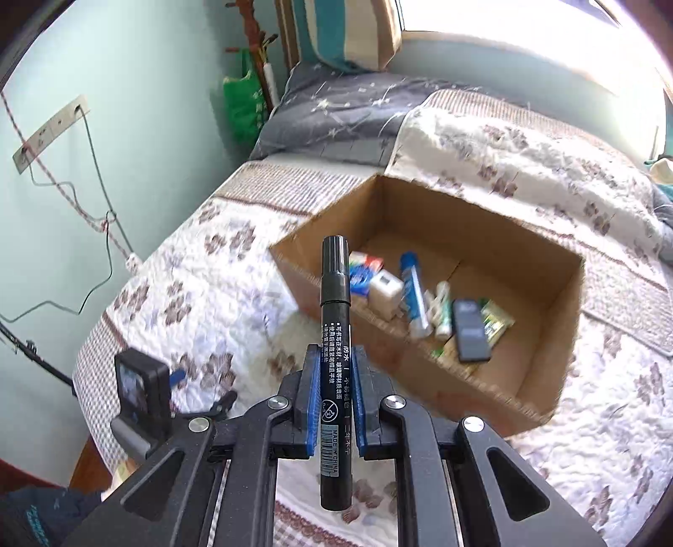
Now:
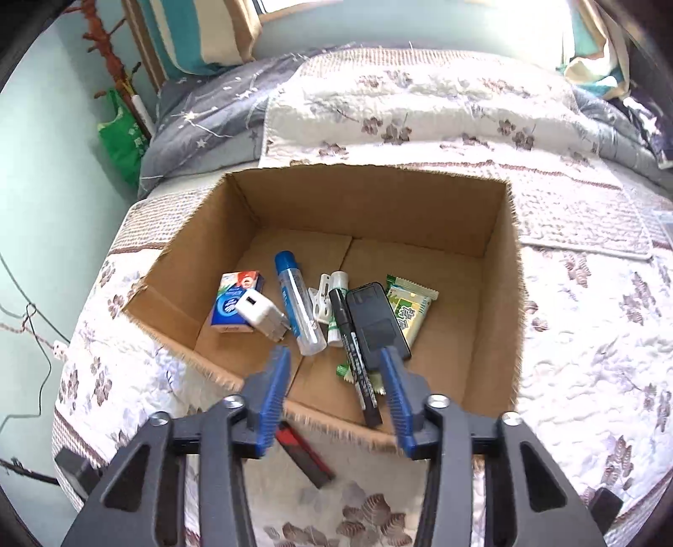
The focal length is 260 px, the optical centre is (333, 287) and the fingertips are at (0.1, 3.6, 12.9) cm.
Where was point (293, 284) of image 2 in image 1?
[416, 279]
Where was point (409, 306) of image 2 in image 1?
[492, 325]
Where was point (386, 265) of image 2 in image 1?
[481, 290]
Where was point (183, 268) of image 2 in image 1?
[323, 235]
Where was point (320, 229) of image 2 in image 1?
[436, 244]
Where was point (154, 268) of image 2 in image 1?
[304, 226]
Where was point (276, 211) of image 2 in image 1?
[404, 217]
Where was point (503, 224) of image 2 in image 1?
[571, 290]
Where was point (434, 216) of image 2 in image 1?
[525, 265]
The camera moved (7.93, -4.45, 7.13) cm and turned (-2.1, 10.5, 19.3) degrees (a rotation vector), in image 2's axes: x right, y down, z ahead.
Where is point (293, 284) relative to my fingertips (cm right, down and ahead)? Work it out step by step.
In image 1: (416, 279)
Lens distortion: small
Corrected for the turn = (416, 279) rotated by (2.1, -10.5, -19.3) degrees = (358, 252)
Shift in x = 358 − 293 = 65 px
Pixels from centre = 358 − 333 = 25 px
Depth = (focal length × move right − pixels from centre × move ahead) / shift = (260 × 7.93 − 25 × 7.13) / 65 = (2061.8 − 178.25) / 65 = 1883.55 / 65 = 29.0 cm
Right of the camera = (x − centre x) × depth / focal length = (293 − 333) × 29.0 / 260 = -4.5 cm
Down from the camera = (y − centre y) × depth / focal length = (284 − 287) × 29.0 / 260 = -0.3 cm
From the fingertips = (right, down, depth) − fingertips = (-4.5, -0.3, 29.0) − (0.1, 3.6, 12.9) = (-4.6, -3.9, 16.1) cm
Between the fingers? no
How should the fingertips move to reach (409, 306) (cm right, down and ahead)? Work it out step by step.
In image 1: (492, 325)
Lens distortion: too large to triangulate
Depth by eye ≈ 25.1 cm
Right of the camera ≈ 7.7 cm
Down from the camera ≈ 1.9 cm
From the fingertips = (right, down, depth) − fingertips = (7.7, 1.9, 25.1) − (0.1, 3.6, 12.9) = (7.6, -1.7, 12.2) cm
Between the fingers? no
